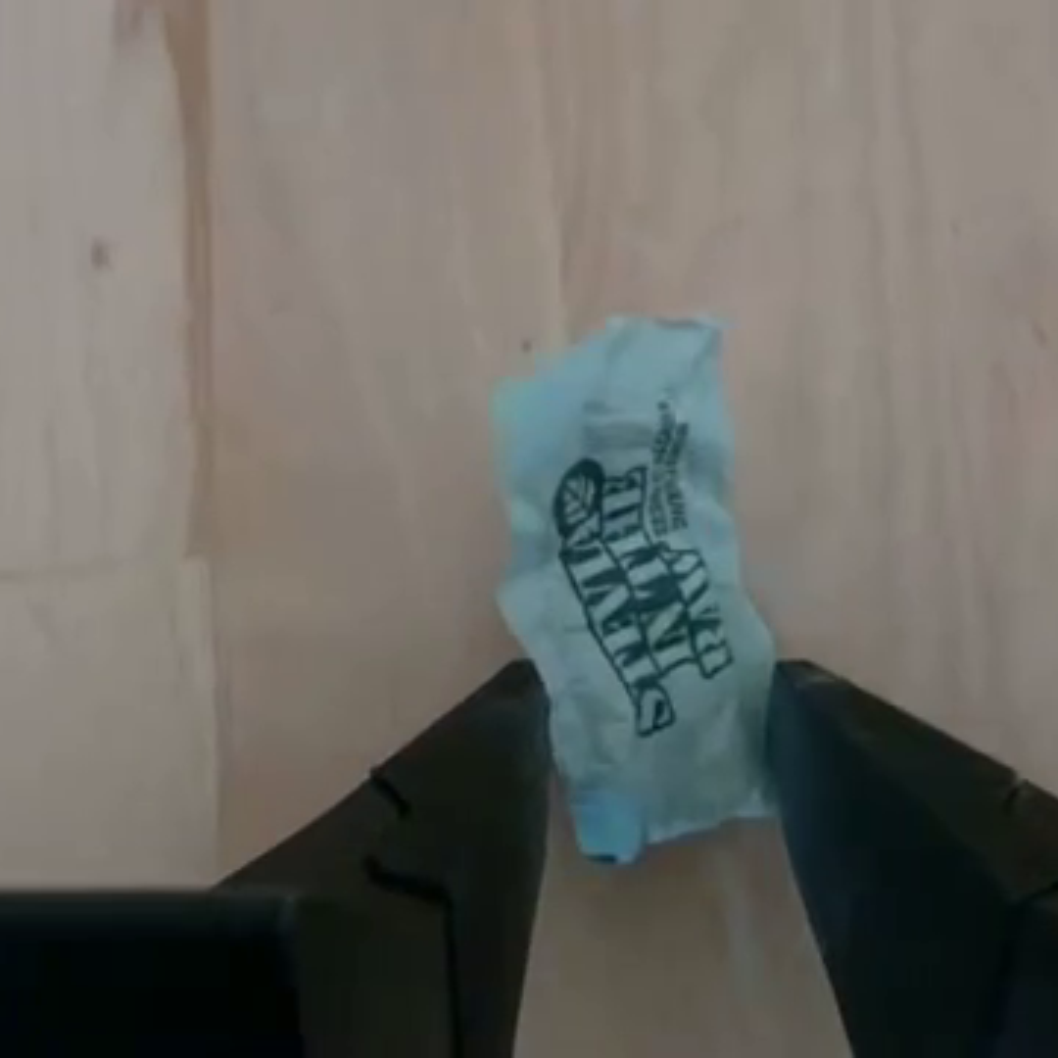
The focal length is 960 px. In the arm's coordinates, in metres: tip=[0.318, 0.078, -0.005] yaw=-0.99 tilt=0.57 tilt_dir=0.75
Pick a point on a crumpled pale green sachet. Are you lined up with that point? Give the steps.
Crumpled pale green sachet: pixel (630, 601)
Spot straight below the gripper: (656, 695)
Offset right in the picture: about -0.003 m
Offset up in the picture: about 0.010 m
Picture right, in the arm's axes = (cos(yaw), sin(yaw)) = (cos(-0.99), sin(-0.99)) = (0.549, -0.836)
Picture up, in the arm's axes = (-sin(yaw), cos(yaw)) = (0.836, 0.549)
Move = offset right * picture right + offset up * picture up = -0.003 * (0.549, -0.836) + 0.010 * (0.836, 0.549) = (0.007, 0.008) m
New position = tip + move = (0.318, 0.078) + (0.007, 0.008) = (0.325, 0.086) m
Distance to move = sqrt(0.007^2 + 0.008^2) = 0.011 m
Lined up (within 0.02 m)? 0.011 < 0.02, so yes
